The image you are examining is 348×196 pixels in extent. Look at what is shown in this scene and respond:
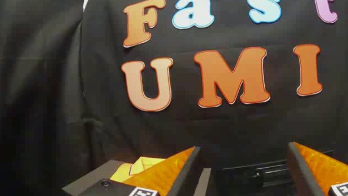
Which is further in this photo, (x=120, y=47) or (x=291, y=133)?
(x=120, y=47)

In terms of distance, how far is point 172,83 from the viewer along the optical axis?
927mm

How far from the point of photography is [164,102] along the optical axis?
95.3cm

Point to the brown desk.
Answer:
(90, 180)

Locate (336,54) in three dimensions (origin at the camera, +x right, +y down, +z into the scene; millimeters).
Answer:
(902, -258, 671)

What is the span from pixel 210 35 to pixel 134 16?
50.2 cm

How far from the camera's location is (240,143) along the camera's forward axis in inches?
34.35

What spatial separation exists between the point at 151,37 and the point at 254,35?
568 millimetres

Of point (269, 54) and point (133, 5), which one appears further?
point (133, 5)

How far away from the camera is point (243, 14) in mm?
812

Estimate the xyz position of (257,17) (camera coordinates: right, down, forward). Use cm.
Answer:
(42.3, -49.9, 79.1)

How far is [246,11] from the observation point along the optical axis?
0.806 metres

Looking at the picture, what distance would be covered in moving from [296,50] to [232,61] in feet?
1.195

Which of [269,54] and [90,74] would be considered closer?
[269,54]

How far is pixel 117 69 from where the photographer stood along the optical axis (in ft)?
3.363

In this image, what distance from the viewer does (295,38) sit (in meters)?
0.738

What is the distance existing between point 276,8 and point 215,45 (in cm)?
44.6

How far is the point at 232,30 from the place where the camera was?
832 millimetres
